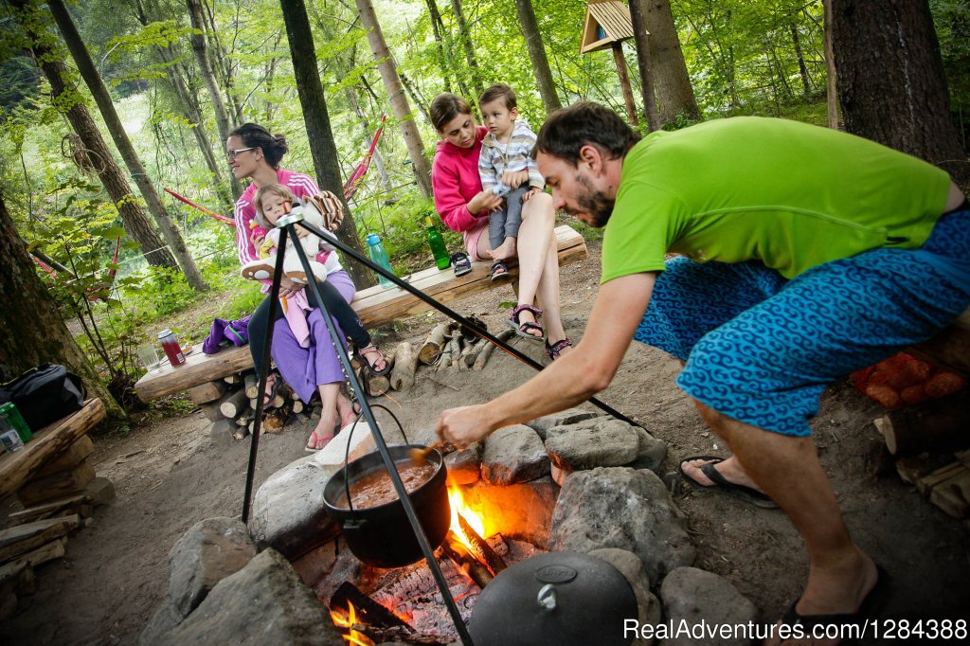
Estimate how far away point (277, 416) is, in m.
4.395
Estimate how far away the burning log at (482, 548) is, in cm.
233.6
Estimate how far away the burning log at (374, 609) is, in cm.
217.4
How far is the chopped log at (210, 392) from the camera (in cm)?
436.3
